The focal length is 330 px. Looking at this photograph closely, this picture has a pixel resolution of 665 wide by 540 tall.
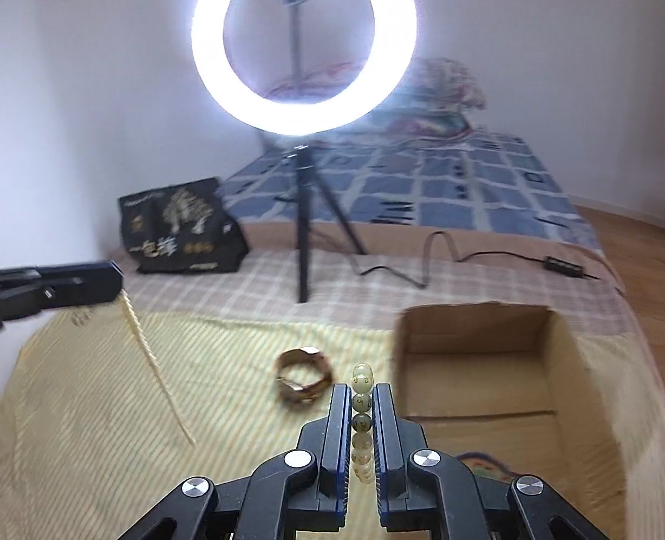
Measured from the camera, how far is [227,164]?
3.336ft

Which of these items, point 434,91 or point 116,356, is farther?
point 434,91

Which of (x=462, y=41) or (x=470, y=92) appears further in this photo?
(x=462, y=41)

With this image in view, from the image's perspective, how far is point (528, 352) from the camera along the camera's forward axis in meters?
0.304

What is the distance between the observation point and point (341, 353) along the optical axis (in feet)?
1.149

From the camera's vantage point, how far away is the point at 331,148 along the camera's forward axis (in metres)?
1.109

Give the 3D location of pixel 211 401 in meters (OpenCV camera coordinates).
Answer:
(-0.130, 0.134, 0.316)

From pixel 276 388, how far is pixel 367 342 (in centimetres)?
11.1

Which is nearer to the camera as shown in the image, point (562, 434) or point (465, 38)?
point (562, 434)

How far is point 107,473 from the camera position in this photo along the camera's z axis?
0.244m

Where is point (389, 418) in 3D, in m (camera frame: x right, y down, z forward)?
(0.017, 0.044, 0.091)

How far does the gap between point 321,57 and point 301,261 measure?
4.458ft

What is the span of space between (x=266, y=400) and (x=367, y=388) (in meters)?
0.228

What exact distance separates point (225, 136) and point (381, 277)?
807mm

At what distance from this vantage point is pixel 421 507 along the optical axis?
0.058 m

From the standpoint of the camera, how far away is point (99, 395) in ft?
1.080

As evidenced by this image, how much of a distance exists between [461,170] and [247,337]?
75.7 cm

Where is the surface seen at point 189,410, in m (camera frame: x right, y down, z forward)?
(-0.156, 0.144, 0.310)

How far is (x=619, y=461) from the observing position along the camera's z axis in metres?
0.143

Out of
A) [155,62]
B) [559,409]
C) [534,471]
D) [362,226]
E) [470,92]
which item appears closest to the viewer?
[534,471]

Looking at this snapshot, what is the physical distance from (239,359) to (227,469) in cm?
13.3

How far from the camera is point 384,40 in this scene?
269 mm

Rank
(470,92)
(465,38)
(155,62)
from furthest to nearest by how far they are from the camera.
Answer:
(465,38) → (470,92) → (155,62)
